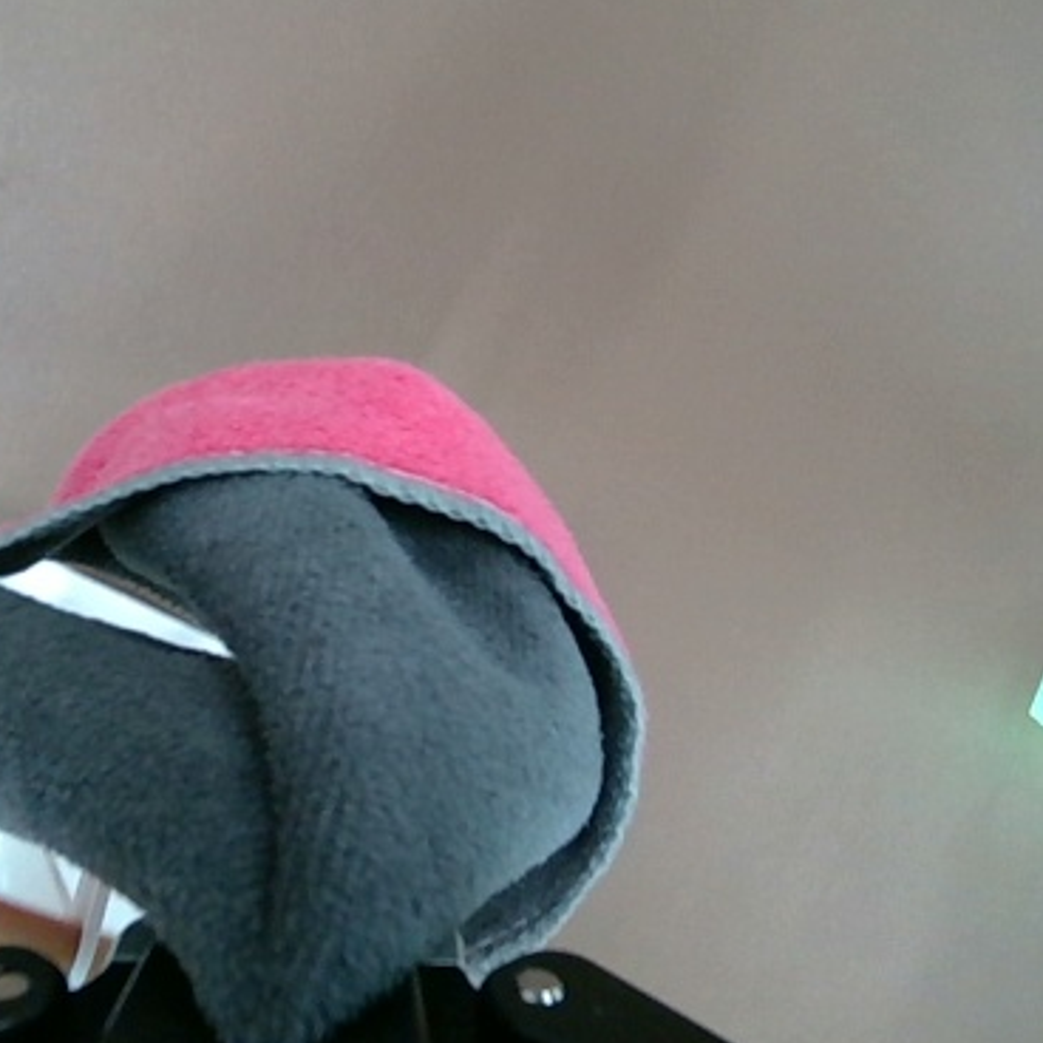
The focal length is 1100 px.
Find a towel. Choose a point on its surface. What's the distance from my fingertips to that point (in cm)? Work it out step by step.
Where the fingertips would meet: at (305, 864), depth ≈ 16.4 cm
Towel: at (375, 792), depth ≈ 11.0 cm
Ahead = object depth - fingertip depth = 11.0 - 16.4 = -5.4 cm
Right of the fingertips ≈ 1.0 cm
Down from the fingertips ≈ -2.8 cm
Distance = √(ahead² + right² + down²) = √((-5.4)² + 1.0² + (-2.8)²) = 6.2 cm
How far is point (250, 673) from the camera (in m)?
0.121
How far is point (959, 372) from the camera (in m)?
0.484
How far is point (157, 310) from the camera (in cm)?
35.2
